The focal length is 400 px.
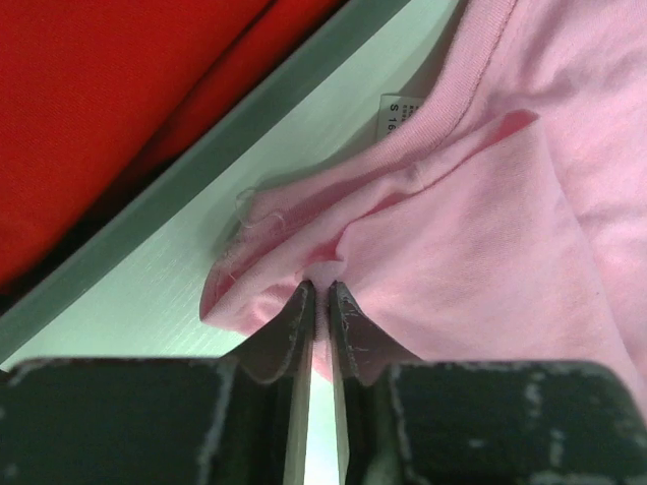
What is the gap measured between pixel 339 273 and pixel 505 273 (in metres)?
0.067

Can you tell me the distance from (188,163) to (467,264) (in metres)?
0.111

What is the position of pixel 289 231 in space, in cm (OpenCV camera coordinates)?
(-1.3, -0.5, 14.9)

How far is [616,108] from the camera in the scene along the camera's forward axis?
150 millimetres

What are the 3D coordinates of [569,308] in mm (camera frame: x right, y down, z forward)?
(107, 29, 168)

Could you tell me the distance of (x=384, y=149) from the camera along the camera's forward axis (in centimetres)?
14.4

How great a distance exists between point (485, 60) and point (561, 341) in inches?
4.95

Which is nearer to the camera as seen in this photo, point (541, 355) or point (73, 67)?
point (73, 67)

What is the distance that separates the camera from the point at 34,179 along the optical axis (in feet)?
0.310

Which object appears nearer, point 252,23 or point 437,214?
point 252,23

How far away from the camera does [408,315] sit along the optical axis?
6.25 inches

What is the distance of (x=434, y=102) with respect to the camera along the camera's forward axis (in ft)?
0.461

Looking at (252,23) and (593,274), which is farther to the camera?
(593,274)

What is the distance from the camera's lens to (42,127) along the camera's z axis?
0.300ft

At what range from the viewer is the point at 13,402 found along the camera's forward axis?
0.099 ft

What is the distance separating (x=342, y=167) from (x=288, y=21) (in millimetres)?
61

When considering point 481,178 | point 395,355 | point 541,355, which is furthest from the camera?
point 541,355

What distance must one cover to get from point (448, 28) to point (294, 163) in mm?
74

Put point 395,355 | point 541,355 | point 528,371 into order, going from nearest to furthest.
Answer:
point 528,371 → point 395,355 → point 541,355

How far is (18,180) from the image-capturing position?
0.311ft

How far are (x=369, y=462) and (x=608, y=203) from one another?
168 millimetres

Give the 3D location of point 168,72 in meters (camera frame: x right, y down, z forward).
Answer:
(-0.037, -0.040, 0.091)

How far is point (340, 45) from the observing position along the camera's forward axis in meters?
0.087
